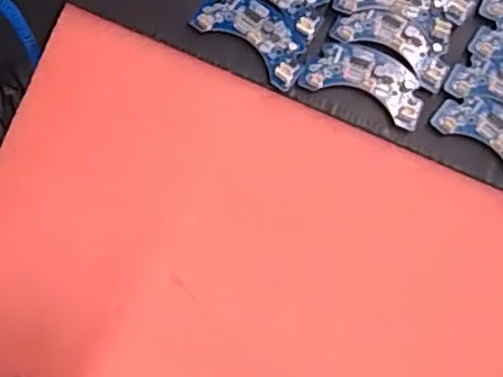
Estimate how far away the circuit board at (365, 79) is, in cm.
35.8
